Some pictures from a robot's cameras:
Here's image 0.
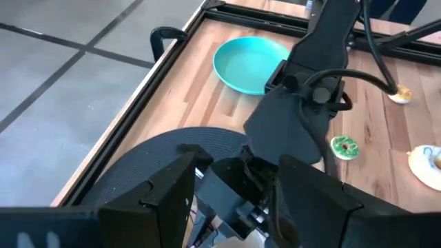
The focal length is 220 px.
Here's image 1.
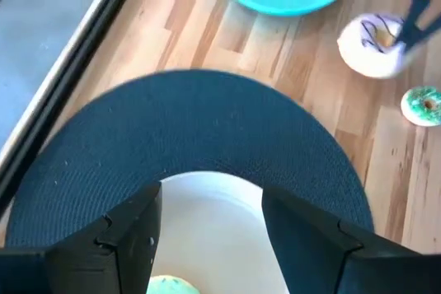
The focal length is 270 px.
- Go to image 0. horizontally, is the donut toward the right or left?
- right
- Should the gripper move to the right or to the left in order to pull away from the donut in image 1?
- left
